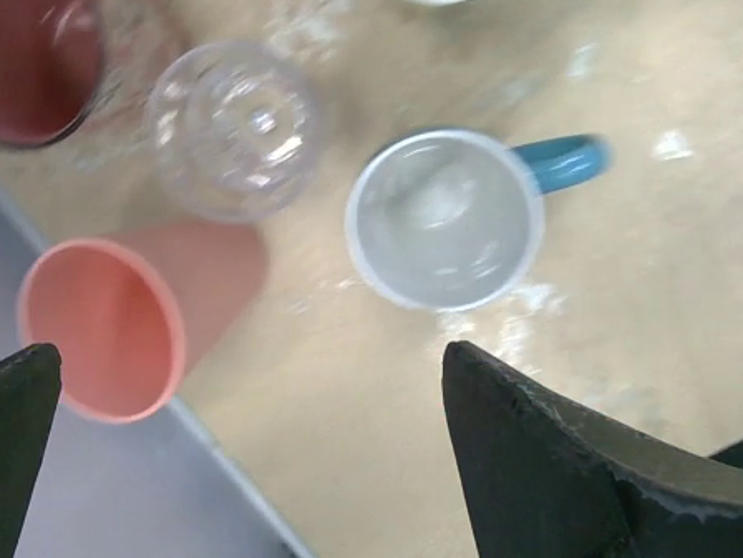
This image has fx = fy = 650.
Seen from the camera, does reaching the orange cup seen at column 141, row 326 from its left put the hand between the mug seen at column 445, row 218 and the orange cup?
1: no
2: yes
1
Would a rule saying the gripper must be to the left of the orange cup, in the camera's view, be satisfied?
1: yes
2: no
2
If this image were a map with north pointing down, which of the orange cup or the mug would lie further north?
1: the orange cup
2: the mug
1
